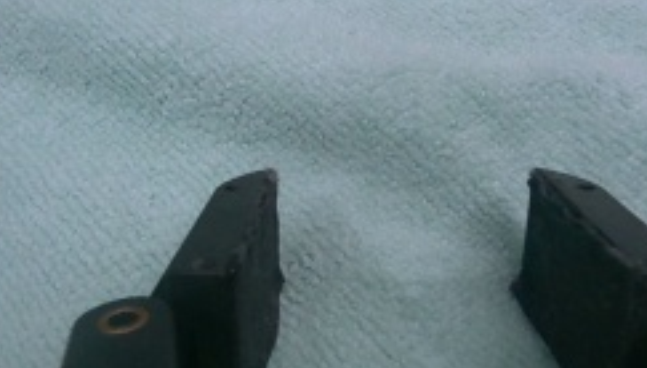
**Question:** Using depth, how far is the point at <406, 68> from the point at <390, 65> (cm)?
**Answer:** 0.3 cm

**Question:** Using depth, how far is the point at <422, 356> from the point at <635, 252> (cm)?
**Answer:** 3.3 cm

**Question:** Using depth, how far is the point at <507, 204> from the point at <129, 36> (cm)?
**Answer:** 8.2 cm

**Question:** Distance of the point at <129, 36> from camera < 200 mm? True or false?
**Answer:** true

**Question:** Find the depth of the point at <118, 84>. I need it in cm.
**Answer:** 11.6 cm

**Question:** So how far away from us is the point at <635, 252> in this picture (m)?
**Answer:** 0.067 m

